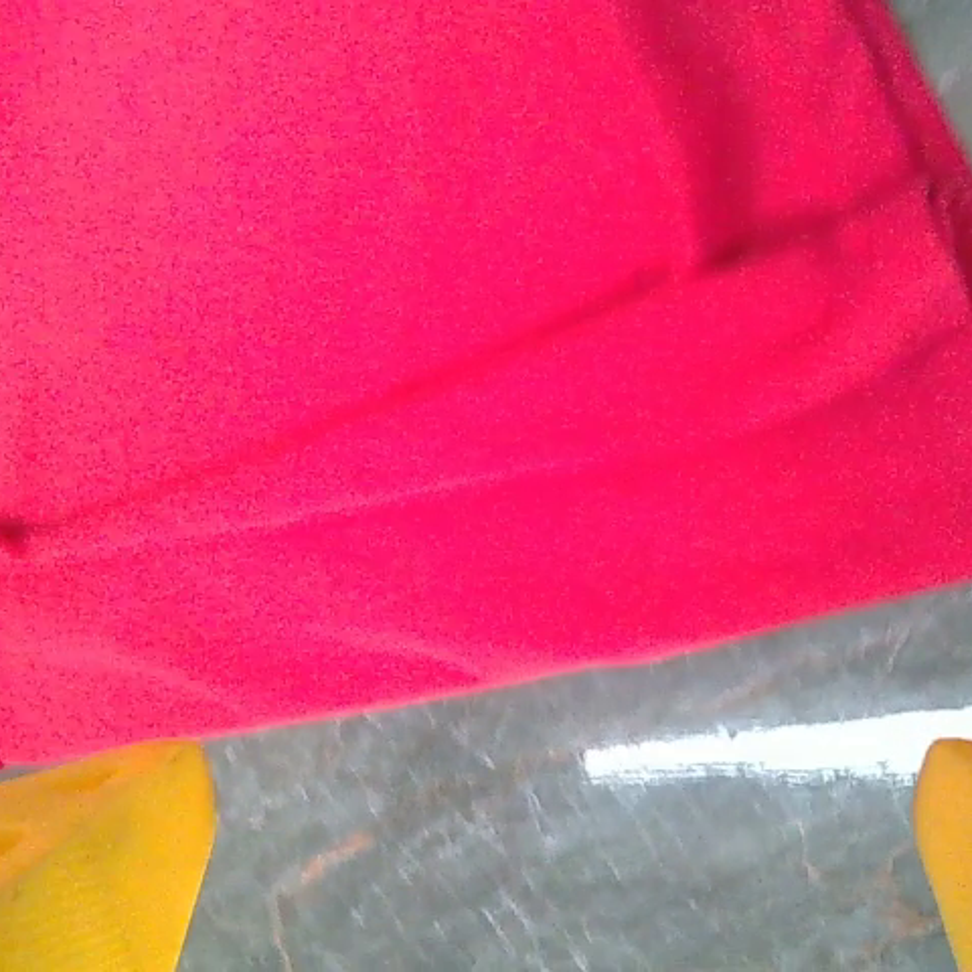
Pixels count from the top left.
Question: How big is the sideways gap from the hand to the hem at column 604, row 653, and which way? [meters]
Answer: Should be 0.012 meters right.

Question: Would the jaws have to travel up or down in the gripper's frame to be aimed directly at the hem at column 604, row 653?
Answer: Shift down.

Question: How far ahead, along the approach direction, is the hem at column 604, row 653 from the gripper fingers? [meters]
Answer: 0.110 meters from the fingertips.

